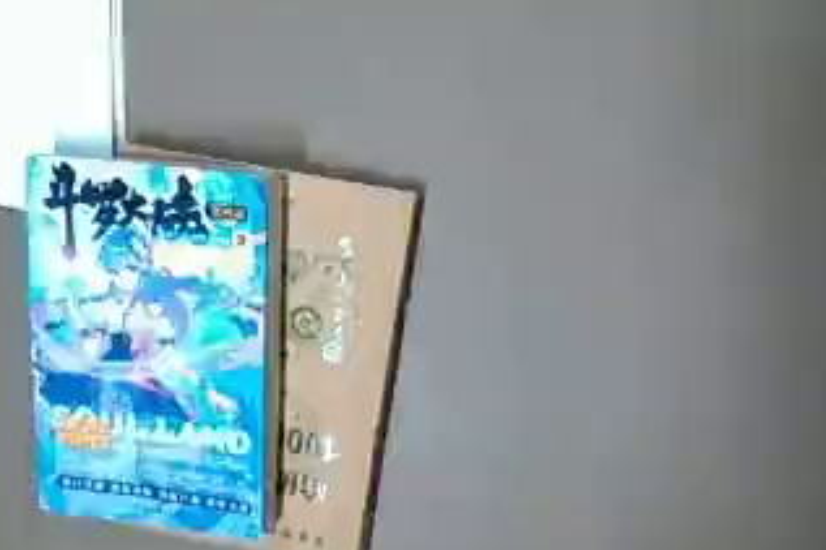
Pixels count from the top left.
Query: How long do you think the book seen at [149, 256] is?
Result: I'd guess 210 millimetres.
